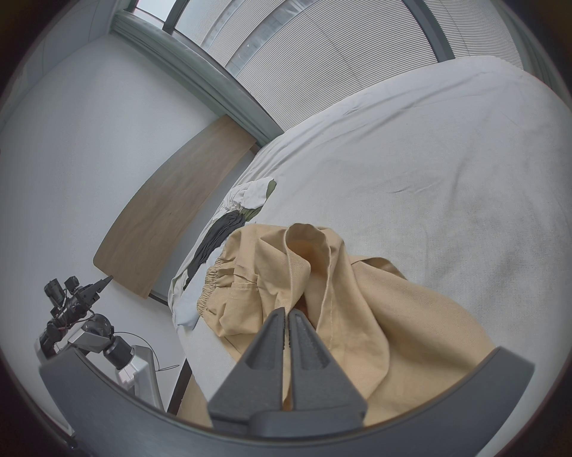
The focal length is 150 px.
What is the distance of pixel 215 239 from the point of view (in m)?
0.521

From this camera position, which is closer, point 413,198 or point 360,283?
point 360,283

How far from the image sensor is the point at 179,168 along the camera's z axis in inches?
34.46

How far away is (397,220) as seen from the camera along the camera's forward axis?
0.573ft

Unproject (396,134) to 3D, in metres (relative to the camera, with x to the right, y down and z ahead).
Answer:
(0.247, -0.211, 0.261)

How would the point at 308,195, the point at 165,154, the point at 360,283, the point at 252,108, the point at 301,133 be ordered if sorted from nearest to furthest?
1. the point at 360,283
2. the point at 308,195
3. the point at 301,133
4. the point at 165,154
5. the point at 252,108

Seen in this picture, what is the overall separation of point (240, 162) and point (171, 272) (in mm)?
1017

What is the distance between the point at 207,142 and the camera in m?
1.021

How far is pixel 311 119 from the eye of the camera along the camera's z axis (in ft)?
2.870

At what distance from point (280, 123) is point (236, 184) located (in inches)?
27.84

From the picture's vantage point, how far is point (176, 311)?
0.382 m

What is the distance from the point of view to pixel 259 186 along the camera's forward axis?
55.5cm

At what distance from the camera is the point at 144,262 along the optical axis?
2.236 feet

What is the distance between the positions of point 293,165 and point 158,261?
90.0 cm

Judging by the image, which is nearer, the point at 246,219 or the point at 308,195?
the point at 308,195

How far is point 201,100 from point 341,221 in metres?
1.647

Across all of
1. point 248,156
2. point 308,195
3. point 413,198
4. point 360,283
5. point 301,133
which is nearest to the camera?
point 360,283

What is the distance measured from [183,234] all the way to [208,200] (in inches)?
11.91

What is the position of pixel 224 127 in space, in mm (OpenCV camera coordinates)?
(-519, -872, 1123)

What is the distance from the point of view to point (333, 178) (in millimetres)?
325

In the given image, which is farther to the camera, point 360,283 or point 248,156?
point 248,156

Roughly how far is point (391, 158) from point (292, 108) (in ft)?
3.840

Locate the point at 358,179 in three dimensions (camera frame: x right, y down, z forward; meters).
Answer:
(0.140, -0.095, 0.269)
